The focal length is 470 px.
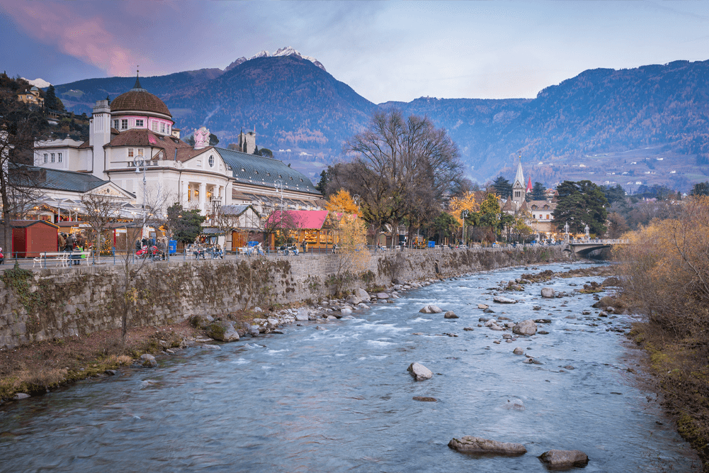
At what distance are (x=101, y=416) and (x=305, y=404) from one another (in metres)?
6.67

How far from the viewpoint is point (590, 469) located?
12375 millimetres

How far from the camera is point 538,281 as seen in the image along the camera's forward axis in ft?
194

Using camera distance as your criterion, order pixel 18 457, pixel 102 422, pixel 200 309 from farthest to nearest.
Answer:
pixel 200 309, pixel 102 422, pixel 18 457

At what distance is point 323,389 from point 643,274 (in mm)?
18818

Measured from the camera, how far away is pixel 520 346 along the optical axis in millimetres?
25109

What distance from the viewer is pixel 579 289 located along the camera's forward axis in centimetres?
5006

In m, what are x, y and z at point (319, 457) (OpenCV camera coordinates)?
(-0.98, 6.15, 12.95)

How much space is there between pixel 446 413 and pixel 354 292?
26214mm

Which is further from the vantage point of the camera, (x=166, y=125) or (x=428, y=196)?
(x=166, y=125)

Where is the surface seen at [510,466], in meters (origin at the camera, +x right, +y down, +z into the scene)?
(4.19, 6.18, 12.53)

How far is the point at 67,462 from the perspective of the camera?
1239 cm

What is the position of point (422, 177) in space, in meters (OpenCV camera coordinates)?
(8.75, -7.61, 60.22)

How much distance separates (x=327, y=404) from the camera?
663 inches

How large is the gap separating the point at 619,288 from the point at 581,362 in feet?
72.9

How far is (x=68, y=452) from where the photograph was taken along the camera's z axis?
12930mm

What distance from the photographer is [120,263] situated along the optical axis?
2430 centimetres

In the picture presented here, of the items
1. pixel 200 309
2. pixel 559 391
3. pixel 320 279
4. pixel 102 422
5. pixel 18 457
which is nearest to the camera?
pixel 18 457

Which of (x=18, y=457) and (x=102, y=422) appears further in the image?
(x=102, y=422)

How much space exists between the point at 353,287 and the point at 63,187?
31.4 metres

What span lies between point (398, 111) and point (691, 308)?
49.4 m

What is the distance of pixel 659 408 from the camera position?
1622 centimetres

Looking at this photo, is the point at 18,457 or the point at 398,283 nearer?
the point at 18,457
